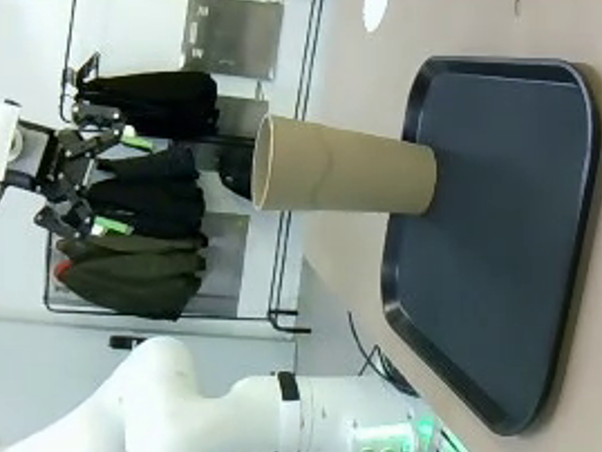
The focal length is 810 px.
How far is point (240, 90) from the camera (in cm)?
427.7
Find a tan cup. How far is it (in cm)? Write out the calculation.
Position in the image: (307, 166)
Opposite edges: (343, 209), (345, 131)
Size in pixels = sqrt((345 - 343)^2 + (209 - 131)^2) = 78 px
Physical size ≈ 6.9 cm
Depth = focal length * physical size / size in pixels = 810 * 6.9 / 78 = 71.7 cm
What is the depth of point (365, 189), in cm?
71.4
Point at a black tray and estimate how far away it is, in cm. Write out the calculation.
Position in the image: (477, 271)
Opposite edges: (460, 394), (515, 61)
Size in pixels = sqrt((515 - 460)^2 + (394 - 61)^2) = 338 px
Physical size ≈ 26.3 cm
Depth = focal length * physical size / size in pixels = 810 * 26.3 / 338 = 63.0 cm
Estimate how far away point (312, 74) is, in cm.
436.8
